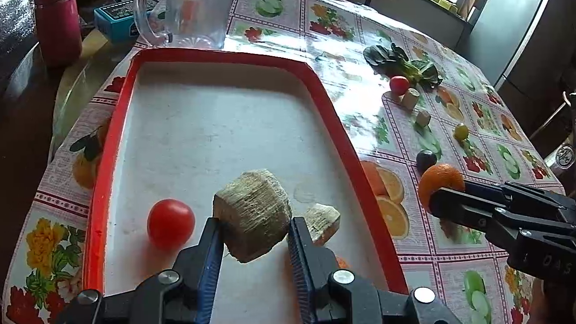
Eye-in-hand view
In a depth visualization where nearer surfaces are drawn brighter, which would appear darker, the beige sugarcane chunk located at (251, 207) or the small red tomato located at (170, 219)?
the small red tomato
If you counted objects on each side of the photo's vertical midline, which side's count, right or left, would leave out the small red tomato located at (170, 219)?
right
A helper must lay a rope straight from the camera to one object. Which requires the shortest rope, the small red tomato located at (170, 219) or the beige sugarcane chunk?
the beige sugarcane chunk
